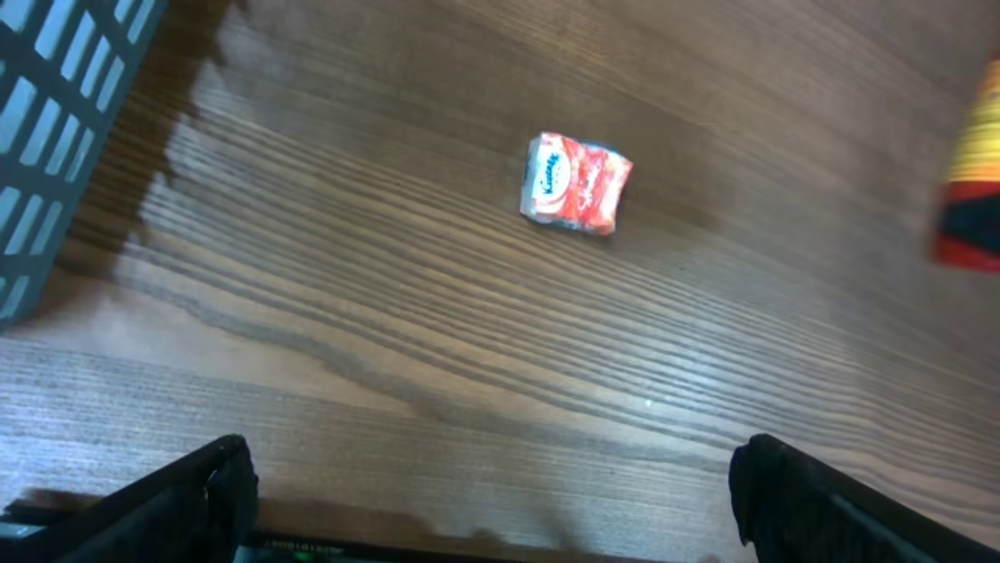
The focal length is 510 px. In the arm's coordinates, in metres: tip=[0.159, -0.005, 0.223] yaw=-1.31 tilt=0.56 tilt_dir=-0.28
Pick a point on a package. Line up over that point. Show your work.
Package: at (578, 172)
Going straight down, the gripper lands at: (381, 339)
Gap right in the picture ≈ 0.124 m
Gap up in the picture ≈ 0.111 m
Picture right, in the arm's axes = (cos(yaw), sin(yaw)) = (cos(-1.31), sin(-1.31)) = (0.258, -0.966)
Picture up, in the arm's axes = (-sin(yaw), cos(yaw)) = (0.966, 0.258)
Move = gap right × picture right + gap up × picture up = 0.124 × (0.258, -0.966) + 0.111 × (0.966, 0.258) = (0.139, -0.091) m
Goal = tip + move = (0.159, -0.005) + (0.139, -0.091) = (0.298, -0.096) m
Distance to move = √(0.139² + (-0.091)²) = 0.166 m
Lined up already (within 0.02 m)? 0.166 ≥ 0.02, so no
